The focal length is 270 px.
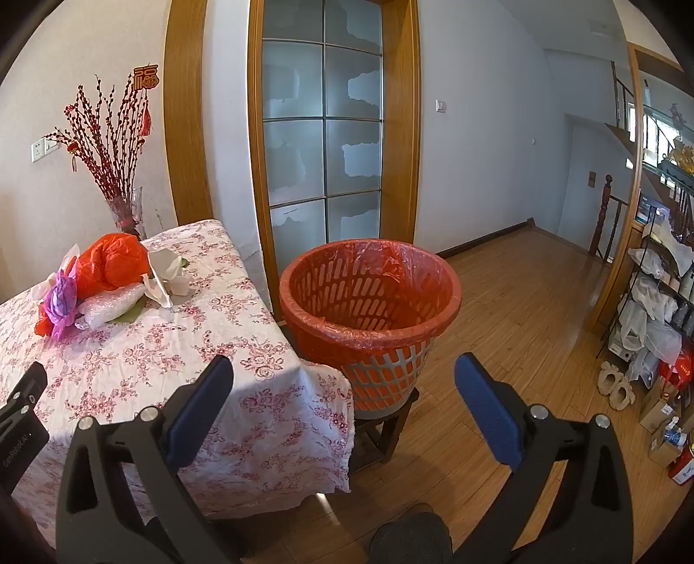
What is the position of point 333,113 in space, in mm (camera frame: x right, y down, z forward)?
(-71, -1041, 1401)

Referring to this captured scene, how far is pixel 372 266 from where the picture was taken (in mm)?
543

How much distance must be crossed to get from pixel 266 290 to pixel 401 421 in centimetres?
99.4

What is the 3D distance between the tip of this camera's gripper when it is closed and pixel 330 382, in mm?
161

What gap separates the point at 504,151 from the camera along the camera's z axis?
6.782ft

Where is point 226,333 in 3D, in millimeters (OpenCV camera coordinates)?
(-138, 58, 283)

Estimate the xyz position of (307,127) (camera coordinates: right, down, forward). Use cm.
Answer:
(-22.3, -91.0, 136.1)

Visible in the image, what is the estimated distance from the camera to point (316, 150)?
146.3 cm

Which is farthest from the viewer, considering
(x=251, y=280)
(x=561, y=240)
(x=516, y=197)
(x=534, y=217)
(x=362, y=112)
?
(x=534, y=217)

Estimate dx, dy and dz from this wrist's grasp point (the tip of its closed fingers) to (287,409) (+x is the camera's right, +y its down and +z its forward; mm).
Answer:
(-65, 103, 137)

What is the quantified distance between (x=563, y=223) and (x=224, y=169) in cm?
490.6

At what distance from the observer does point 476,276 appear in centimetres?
191.4

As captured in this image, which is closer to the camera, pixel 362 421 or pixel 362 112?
pixel 362 421

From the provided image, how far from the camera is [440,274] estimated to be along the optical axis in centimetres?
43.9

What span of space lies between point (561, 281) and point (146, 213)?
2978 mm

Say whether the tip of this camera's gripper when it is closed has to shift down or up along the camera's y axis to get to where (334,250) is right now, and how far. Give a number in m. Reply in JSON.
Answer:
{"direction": "up", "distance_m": 0.100}

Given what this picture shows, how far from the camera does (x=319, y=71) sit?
1.21 metres

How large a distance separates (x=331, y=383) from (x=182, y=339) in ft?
0.60

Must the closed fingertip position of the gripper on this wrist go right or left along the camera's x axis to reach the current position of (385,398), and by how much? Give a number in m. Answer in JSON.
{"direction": "right", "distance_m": 0.067}

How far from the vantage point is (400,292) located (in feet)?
1.77

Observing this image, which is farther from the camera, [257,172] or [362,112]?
[362,112]

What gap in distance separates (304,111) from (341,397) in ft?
5.05

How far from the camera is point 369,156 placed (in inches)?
66.24

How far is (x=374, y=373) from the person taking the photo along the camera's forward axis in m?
0.36

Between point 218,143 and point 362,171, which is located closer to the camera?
point 218,143

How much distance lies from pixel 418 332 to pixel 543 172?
411.1cm

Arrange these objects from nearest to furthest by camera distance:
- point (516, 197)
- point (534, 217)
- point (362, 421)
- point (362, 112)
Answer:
point (362, 421)
point (362, 112)
point (516, 197)
point (534, 217)
